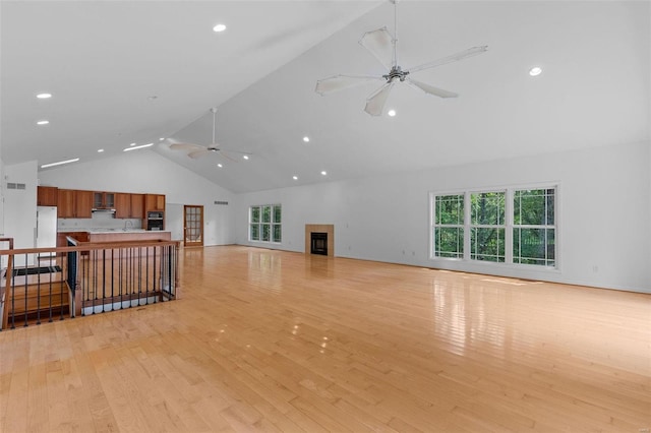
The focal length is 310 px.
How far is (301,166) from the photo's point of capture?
32.1 ft

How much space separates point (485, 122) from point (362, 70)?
2.52 meters

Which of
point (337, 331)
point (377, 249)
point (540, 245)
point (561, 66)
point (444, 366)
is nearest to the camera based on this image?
point (444, 366)

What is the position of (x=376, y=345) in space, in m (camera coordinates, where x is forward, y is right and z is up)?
(3.06, 0.51, -1.27)

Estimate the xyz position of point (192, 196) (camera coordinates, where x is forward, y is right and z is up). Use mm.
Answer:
(13203, -5635, 842)

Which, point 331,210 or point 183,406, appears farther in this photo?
point 331,210

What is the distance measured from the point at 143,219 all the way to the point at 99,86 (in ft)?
31.1

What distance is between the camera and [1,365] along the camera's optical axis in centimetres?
256

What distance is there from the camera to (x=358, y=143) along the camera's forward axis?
298 inches

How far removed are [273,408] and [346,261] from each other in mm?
7158

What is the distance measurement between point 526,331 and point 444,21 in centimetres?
373

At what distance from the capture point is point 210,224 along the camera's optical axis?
1374 cm

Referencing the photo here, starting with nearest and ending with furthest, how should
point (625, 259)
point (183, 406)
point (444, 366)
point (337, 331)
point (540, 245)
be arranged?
point (183, 406), point (444, 366), point (337, 331), point (625, 259), point (540, 245)

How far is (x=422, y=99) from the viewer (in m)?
5.45

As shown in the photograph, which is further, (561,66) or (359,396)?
(561,66)

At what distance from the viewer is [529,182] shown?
20.8 feet

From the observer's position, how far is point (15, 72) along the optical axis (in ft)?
8.68

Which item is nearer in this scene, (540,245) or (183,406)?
(183,406)

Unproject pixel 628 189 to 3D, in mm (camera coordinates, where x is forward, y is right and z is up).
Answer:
(5328, 5184, 462)

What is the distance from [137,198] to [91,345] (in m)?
9.98

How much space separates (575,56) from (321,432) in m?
5.03

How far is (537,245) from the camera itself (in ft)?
21.1

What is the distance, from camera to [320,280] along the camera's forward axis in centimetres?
635
